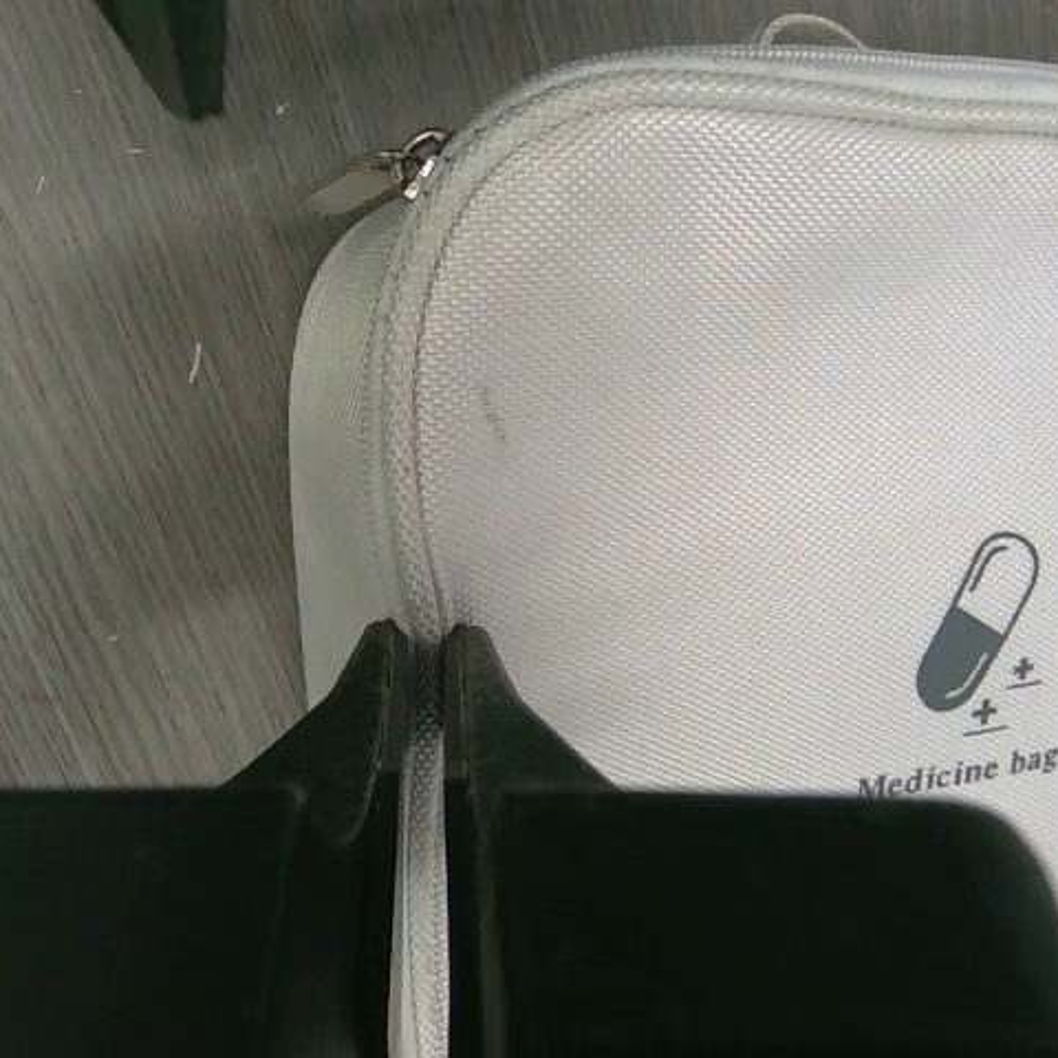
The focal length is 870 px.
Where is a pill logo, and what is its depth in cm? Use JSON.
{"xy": [1003, 571], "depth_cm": 17.9}
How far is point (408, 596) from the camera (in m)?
0.14
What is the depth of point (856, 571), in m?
0.17
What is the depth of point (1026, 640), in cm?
18.5
